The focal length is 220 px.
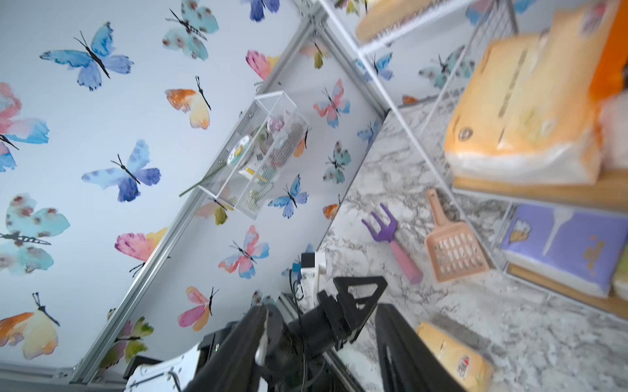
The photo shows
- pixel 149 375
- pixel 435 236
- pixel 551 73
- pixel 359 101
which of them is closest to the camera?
pixel 551 73

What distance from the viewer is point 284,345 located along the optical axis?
25.5 cm

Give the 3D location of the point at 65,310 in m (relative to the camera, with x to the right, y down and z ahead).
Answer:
(-0.526, 0.228, 0.461)

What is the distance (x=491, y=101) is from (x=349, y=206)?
1.742 feet

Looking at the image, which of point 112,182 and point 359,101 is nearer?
point 112,182

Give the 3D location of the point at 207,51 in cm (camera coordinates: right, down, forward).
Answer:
(-27.6, -34.3, 56.0)

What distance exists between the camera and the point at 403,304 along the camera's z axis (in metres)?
0.444

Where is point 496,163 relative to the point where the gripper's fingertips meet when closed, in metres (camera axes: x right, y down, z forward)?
(0.141, -0.074, 0.076)

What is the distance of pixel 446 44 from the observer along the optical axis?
549 millimetres

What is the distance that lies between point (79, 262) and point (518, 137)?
0.743 metres

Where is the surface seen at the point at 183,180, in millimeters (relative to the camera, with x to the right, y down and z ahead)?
(-341, -35, 563)

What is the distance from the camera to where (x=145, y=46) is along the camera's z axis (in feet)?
1.634

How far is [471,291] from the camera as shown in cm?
37.4

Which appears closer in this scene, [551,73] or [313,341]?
[551,73]

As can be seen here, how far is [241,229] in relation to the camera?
2.143ft

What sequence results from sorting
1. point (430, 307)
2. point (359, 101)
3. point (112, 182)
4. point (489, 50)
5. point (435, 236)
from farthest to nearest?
point (359, 101), point (112, 182), point (435, 236), point (430, 307), point (489, 50)

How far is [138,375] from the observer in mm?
342

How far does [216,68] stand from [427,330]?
713 millimetres

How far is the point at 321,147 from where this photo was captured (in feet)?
2.502

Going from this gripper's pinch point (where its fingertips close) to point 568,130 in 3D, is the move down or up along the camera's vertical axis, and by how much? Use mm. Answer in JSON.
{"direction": "up", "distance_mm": 88}

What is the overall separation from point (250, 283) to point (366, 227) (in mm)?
391

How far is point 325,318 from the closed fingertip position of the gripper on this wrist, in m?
0.241

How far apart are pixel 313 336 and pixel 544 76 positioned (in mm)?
342

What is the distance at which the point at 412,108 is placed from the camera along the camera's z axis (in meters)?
0.722

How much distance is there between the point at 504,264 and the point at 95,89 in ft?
2.762

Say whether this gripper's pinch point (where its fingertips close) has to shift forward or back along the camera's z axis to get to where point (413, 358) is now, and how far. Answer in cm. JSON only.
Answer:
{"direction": "back", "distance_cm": 2.8}

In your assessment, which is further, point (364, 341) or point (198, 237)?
point (198, 237)
